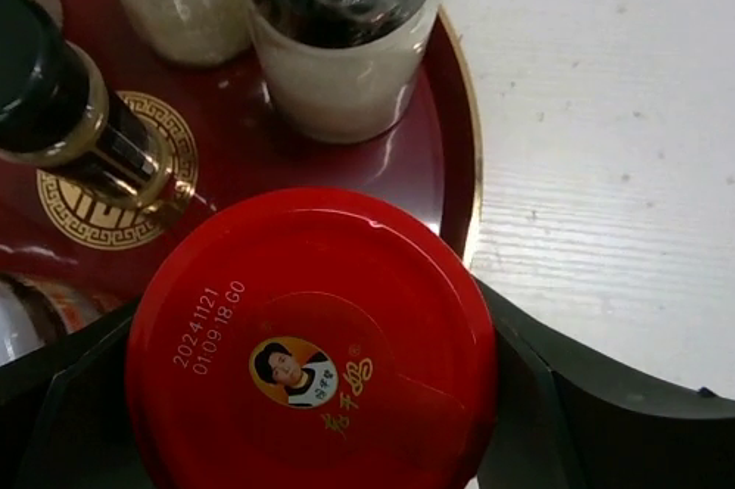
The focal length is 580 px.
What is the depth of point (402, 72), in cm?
19.8
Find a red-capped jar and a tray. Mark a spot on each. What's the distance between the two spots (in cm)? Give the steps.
Red-capped jar: at (311, 363), depth ≈ 9.9 cm
Tray: at (421, 165), depth ≈ 24.7 cm
Offset across the image ≈ 6.1 cm
Depth offset = 24.7 − 9.9 = 14.8 cm
Distance = √(offset across the image² + depth offset²) = √(6.1² + 14.8²) = 16.0 cm
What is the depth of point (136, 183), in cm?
22.2
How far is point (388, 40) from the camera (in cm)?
16.9
